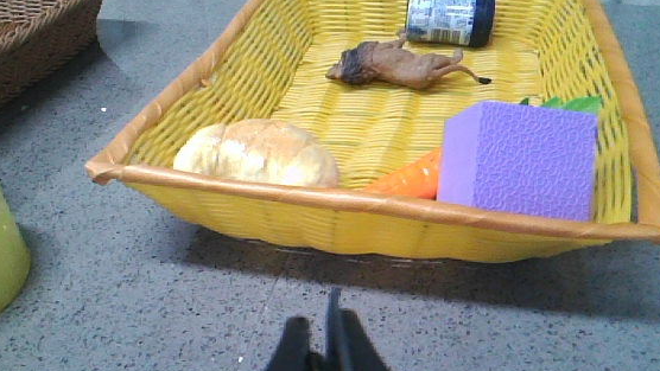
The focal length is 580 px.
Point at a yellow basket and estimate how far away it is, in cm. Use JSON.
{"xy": [554, 46], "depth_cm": 50.6}
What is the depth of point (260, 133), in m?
0.349
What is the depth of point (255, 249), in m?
0.362
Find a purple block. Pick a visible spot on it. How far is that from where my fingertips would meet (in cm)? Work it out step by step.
Where the fingertips would meet: pixel (326, 359), depth: about 11.7 cm
Purple block: pixel (518, 159), depth: about 29.1 cm
Forward = object depth - fingertip depth = 29.1 - 11.7 = 17.4 cm
Right of the fingertips: about 9.9 cm
Down from the fingertips: about -5.2 cm
Distance = sqrt(forward^2 + right^2 + down^2) = sqrt(17.4^2 + 9.9^2 + (-5.2)^2) = 20.7 cm
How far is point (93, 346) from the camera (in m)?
0.307
